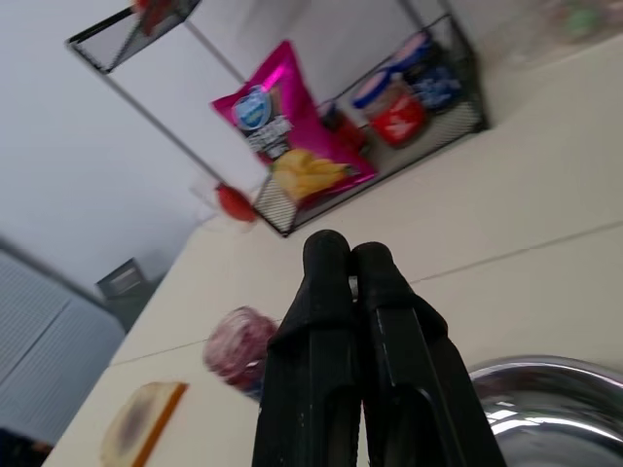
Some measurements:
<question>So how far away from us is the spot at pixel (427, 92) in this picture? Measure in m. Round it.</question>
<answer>About 0.44 m from the camera.</answer>
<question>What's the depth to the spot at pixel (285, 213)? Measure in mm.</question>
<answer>622 mm, roughly.</answer>
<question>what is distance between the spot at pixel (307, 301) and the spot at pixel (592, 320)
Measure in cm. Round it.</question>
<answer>My estimate is 19 cm.</answer>
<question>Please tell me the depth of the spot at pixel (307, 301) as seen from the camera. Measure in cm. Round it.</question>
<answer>7 cm or so.</answer>
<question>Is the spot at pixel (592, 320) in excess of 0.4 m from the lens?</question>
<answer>No.</answer>
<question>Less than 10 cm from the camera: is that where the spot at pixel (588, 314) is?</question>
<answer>No.</answer>
